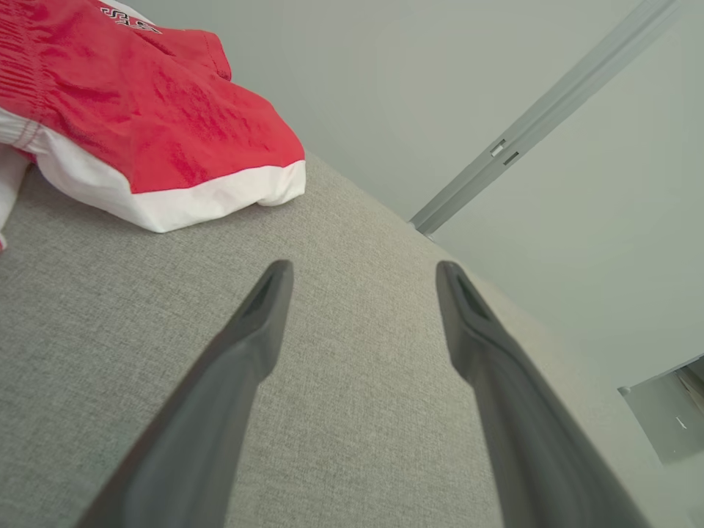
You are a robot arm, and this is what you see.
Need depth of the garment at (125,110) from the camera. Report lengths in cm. 16.7 cm.
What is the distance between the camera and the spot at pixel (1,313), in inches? 5.4 in.
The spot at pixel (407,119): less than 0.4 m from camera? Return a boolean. False
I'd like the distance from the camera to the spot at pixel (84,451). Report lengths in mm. 132 mm.
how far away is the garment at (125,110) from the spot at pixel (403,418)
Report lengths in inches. 9.4 in.
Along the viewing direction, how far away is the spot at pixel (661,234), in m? 0.815 m.
